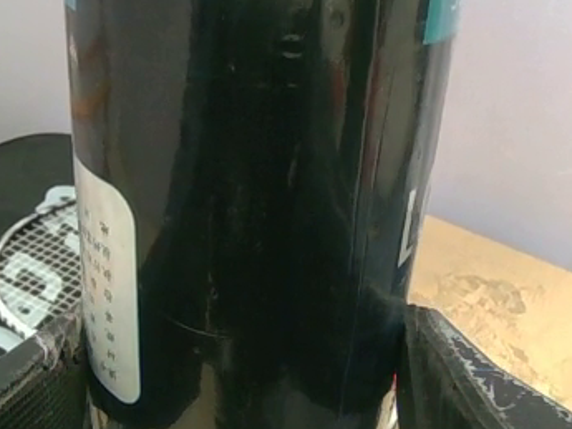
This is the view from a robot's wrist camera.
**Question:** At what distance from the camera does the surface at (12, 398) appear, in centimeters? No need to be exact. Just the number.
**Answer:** 10

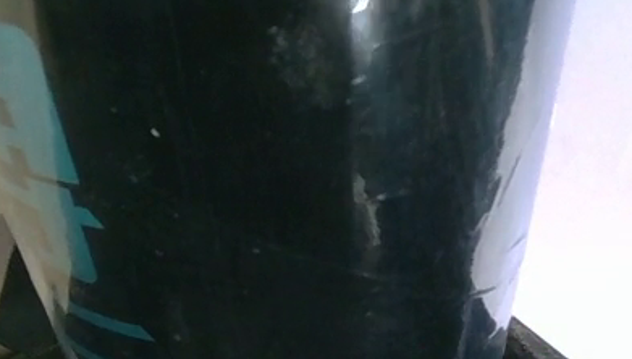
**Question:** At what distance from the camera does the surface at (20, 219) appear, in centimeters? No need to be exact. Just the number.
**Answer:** 8

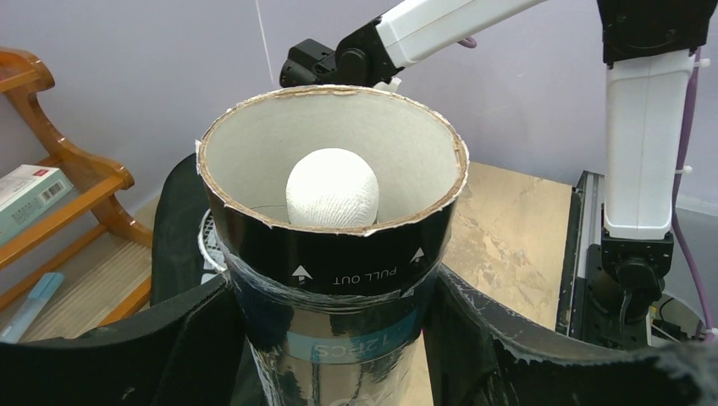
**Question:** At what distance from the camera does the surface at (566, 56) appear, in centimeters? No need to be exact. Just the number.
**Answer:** 59

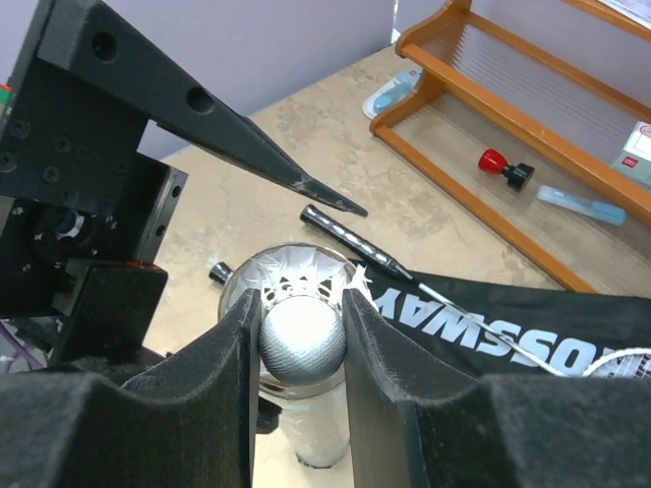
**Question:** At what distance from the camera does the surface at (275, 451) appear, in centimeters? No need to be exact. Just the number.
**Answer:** 51

